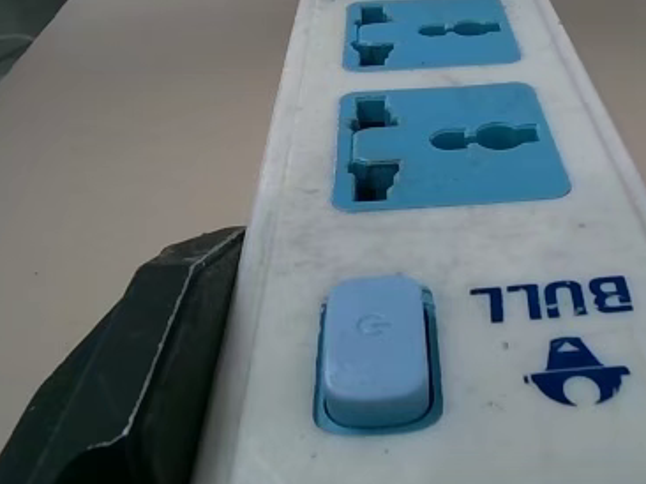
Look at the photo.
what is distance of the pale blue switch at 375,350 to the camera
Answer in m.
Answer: The depth is 0.067 m.
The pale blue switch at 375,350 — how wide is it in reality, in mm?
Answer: Probably around 11 mm.
